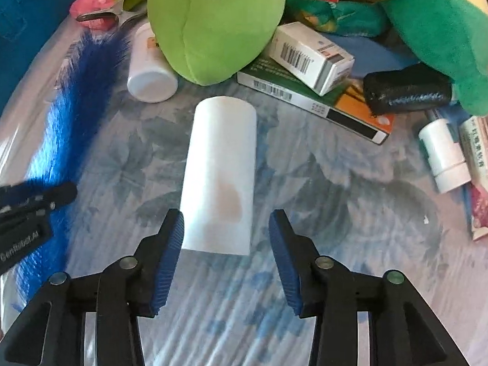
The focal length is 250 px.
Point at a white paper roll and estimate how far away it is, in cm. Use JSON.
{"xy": [221, 174], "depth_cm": 13.6}
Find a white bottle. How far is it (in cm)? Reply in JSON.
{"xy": [149, 70], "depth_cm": 17.3}
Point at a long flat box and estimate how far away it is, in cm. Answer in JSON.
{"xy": [315, 96], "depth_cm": 17.3}
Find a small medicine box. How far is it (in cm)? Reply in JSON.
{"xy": [311, 56], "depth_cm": 15.5}
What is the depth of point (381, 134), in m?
0.16
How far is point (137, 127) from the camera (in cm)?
20.3
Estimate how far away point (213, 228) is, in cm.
12.6
